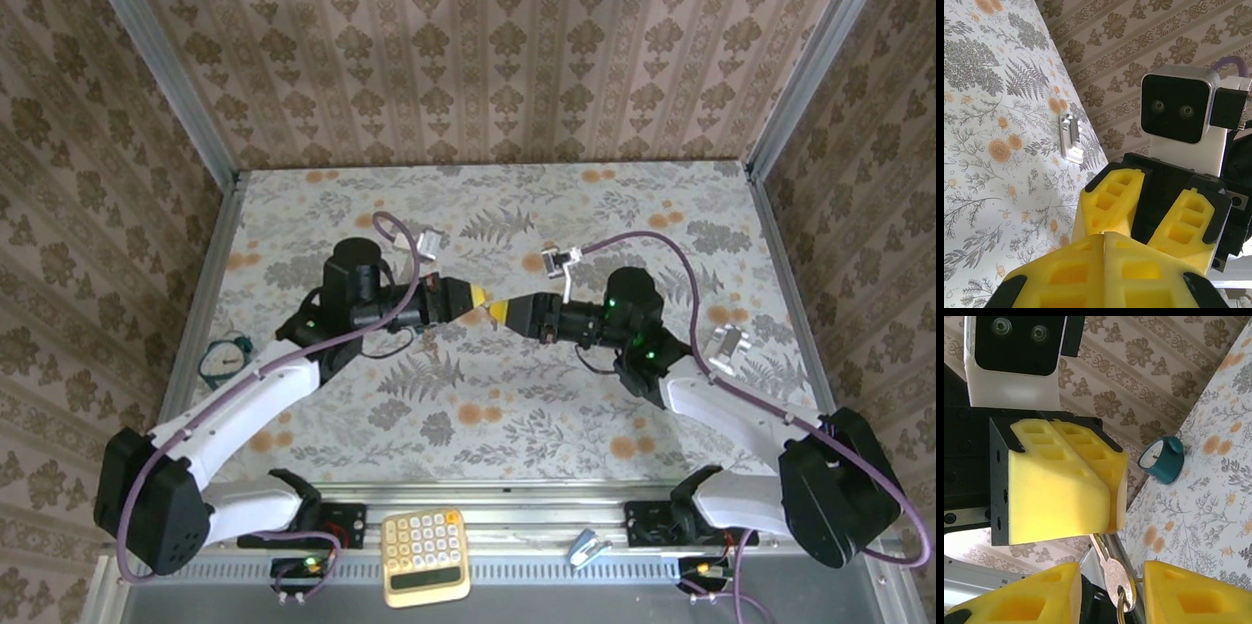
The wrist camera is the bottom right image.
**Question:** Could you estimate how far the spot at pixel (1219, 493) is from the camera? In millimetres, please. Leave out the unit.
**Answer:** 442

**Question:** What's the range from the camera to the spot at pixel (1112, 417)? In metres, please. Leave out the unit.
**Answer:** 0.711

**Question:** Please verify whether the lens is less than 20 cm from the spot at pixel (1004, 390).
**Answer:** yes

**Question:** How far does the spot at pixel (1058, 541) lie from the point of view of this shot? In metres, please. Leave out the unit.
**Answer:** 0.784

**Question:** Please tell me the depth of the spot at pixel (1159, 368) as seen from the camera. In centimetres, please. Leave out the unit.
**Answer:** 69.5

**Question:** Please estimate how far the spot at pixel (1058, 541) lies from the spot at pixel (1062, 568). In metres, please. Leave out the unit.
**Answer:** 0.723

